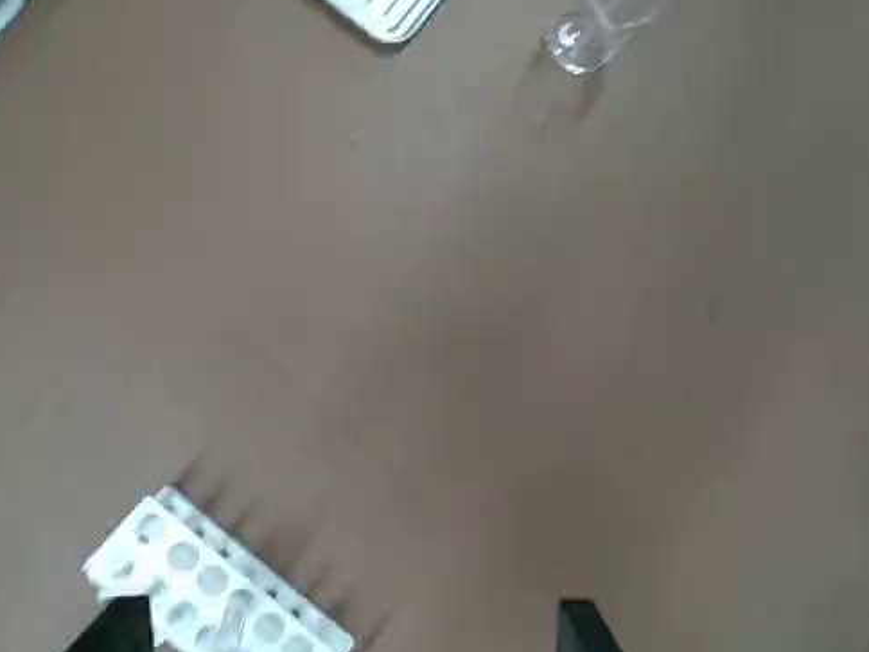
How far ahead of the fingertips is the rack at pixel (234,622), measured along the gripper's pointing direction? 34.8 centimetres
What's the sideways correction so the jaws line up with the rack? 12.0 centimetres left
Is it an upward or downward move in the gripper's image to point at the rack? down
